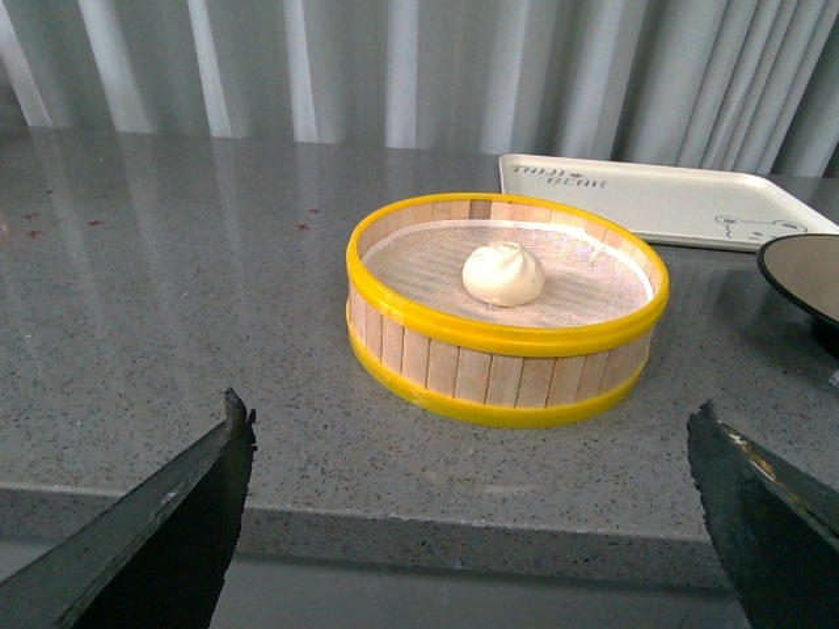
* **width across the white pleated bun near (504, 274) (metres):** 0.057
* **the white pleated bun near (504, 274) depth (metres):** 0.351
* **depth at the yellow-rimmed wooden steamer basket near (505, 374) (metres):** 0.280
